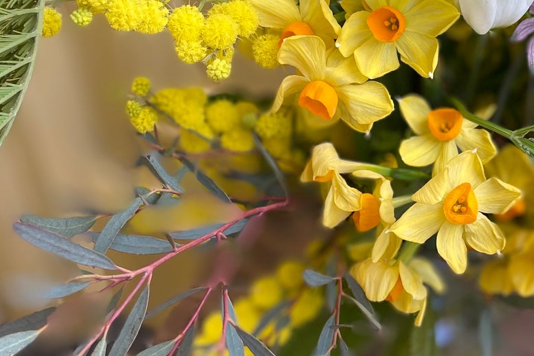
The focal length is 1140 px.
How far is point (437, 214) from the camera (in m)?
0.355
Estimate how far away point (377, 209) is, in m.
0.360
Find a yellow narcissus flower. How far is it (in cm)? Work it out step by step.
Location: (458, 211)
Endpoints: (419, 244), (497, 178)
Apparent size = √((497 - 419)² + (244 - 178)²) = 102 px
Physical size ≈ 3.2 cm
Distance = focal length × physical size / apparent size = 1140 × 3.2 / 102 = 35.8 cm
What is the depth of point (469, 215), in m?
0.349
